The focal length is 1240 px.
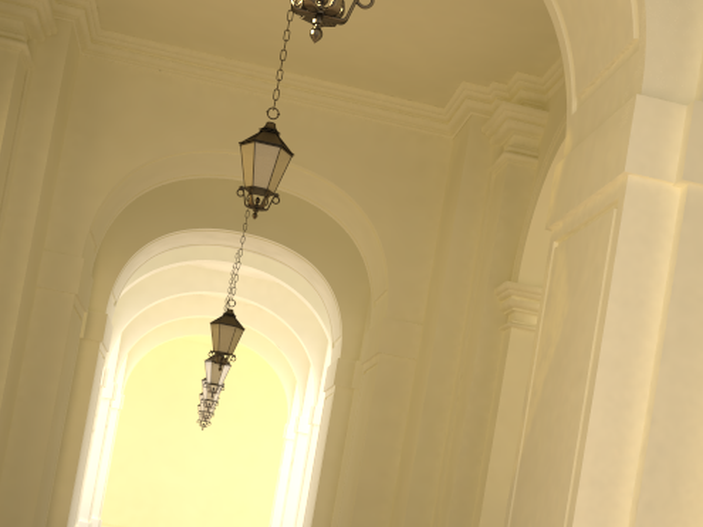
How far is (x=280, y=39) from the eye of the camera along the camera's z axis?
1424 centimetres

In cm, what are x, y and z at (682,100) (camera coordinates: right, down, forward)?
(177, -86, 679)

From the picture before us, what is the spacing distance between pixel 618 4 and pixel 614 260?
157 cm

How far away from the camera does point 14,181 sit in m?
13.8

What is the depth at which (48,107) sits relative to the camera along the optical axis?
45.8 ft

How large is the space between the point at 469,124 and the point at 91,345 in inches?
290

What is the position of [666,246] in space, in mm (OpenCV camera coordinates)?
(1678, -91, 6634)

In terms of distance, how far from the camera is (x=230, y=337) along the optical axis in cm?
1750

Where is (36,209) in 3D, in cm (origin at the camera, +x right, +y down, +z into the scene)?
(-335, -54, 1374)

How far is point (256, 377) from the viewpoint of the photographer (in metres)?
41.3

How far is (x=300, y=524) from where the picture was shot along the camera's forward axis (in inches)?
1092

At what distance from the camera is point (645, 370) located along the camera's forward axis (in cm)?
650

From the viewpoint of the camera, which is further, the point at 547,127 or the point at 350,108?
the point at 350,108

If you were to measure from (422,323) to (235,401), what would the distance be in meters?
26.7

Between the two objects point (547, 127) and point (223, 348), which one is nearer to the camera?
point (547, 127)

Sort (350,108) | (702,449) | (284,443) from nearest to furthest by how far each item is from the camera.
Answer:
1. (702,449)
2. (350,108)
3. (284,443)

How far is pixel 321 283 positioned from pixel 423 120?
17.2 ft

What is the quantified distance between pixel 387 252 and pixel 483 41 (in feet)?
9.94

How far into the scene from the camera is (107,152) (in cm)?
1496

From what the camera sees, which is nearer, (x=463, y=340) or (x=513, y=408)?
(x=513, y=408)

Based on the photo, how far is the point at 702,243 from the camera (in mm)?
6556

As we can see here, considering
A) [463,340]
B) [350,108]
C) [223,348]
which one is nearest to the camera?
[463,340]

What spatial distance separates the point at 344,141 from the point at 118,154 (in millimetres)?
2649
